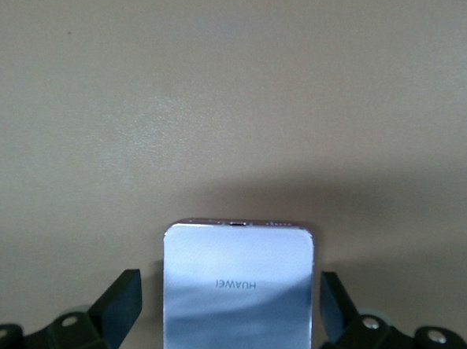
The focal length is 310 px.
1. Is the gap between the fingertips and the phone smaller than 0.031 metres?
Yes.
